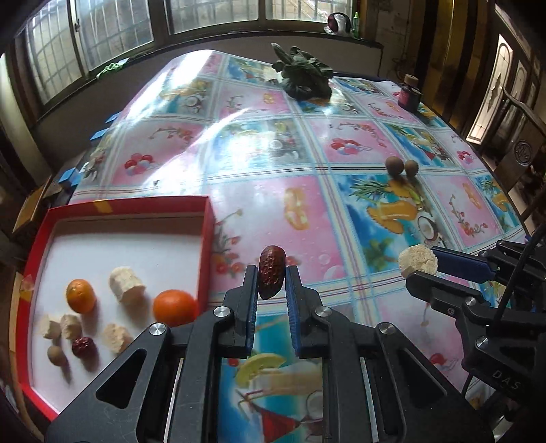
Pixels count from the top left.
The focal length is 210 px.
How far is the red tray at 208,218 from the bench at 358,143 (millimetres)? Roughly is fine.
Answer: 238 mm
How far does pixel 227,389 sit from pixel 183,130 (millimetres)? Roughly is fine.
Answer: 338 mm
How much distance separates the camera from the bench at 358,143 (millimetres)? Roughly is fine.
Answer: 276 mm
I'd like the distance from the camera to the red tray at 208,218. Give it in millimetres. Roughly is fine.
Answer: 174 mm
